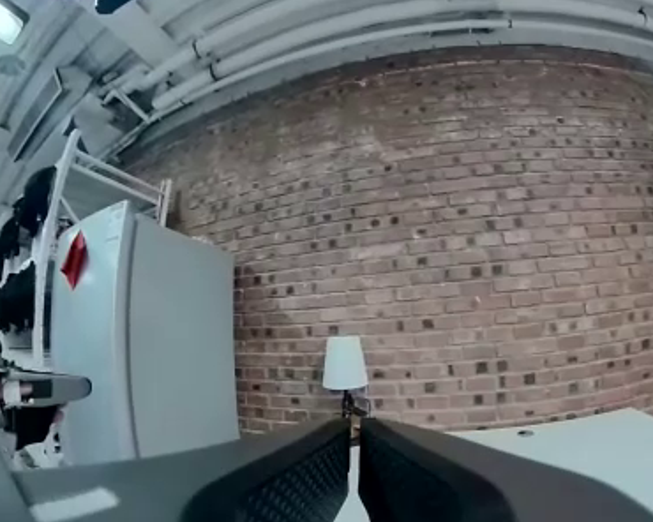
closest between the surface at <401, 346> and the surface at <242, 371> ... The surface at <401, 346>
more distant: the surface at <244, 127> or the surface at <542, 186> ... The surface at <244, 127>
range to the surface at <560, 76> ... 0.891 m
the surface at <542, 186> / the surface at <265, 90> distance ... 1.530 m
depth at the surface at <553, 267> ... 0.784 m
